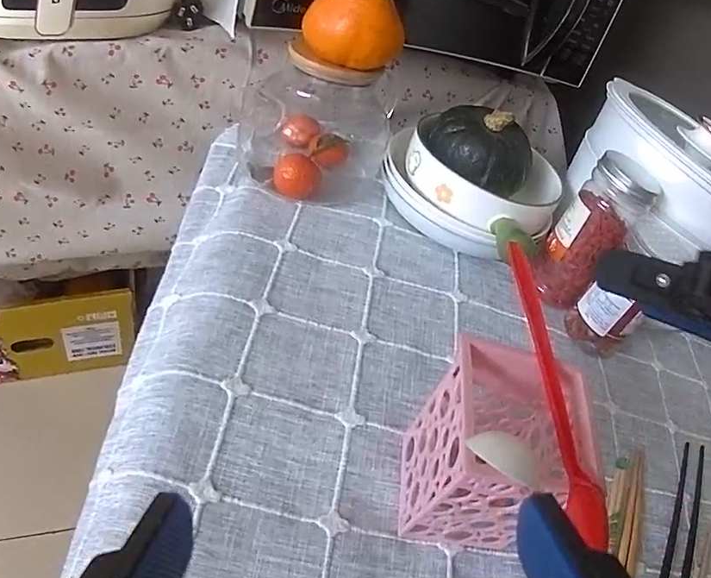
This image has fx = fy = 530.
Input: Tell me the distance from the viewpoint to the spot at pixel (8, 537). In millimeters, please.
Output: Approximately 443 mm.
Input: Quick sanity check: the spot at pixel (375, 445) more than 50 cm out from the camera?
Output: No.
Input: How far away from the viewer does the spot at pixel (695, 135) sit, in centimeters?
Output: Approximately 42.9 cm.
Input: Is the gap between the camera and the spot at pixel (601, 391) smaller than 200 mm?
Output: No.
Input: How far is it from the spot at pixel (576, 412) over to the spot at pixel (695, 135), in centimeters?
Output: Approximately 36.4 cm.
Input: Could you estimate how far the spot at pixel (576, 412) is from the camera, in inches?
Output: Approximately 9.6 in.
